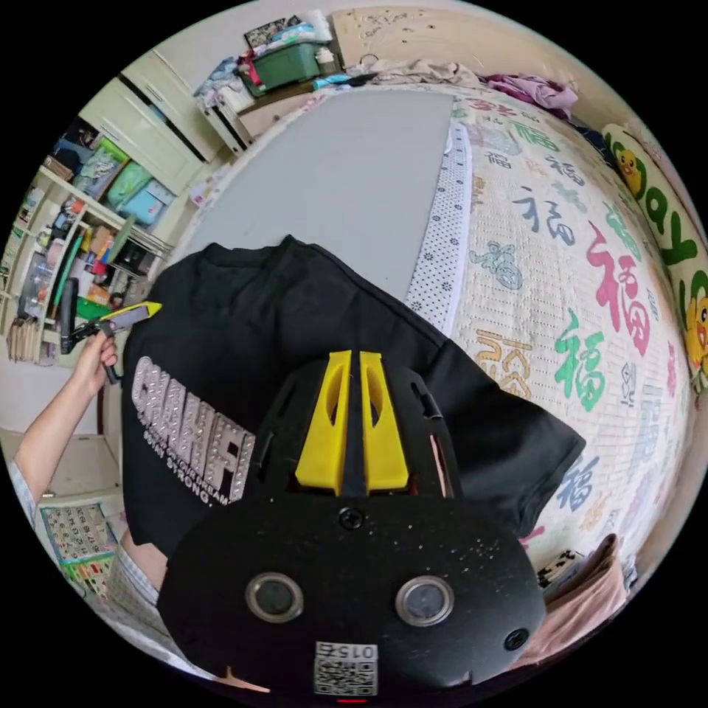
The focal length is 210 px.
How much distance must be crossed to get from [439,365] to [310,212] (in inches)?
10.73

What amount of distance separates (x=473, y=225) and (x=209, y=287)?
15.05 inches

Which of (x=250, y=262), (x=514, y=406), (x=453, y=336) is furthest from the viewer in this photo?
(x=250, y=262)

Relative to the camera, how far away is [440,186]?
226 millimetres

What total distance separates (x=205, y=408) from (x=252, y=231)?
278 millimetres

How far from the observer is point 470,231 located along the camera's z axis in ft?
0.69

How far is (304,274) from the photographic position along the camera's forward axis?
8.39 inches

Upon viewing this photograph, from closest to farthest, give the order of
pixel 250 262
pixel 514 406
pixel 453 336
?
pixel 514 406, pixel 453 336, pixel 250 262

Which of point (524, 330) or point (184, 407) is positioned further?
point (184, 407)

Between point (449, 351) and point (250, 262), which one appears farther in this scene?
point (250, 262)

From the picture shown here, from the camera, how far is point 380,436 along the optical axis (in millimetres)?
71

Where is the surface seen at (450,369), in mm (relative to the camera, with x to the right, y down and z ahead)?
(88, 11, 176)

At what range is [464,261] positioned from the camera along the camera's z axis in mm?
206

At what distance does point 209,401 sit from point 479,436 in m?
0.31

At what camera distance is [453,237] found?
0.21 metres

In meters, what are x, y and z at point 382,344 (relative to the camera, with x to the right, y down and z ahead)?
(0.027, -0.013, 0.191)

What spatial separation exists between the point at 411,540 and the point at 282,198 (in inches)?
16.59

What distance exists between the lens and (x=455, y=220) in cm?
21.4

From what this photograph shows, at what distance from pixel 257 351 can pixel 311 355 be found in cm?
7.0

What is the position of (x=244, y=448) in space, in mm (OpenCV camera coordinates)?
(-130, 107, 212)

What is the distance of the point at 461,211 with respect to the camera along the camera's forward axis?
0.706ft

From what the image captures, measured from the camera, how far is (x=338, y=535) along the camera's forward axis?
0.04 metres
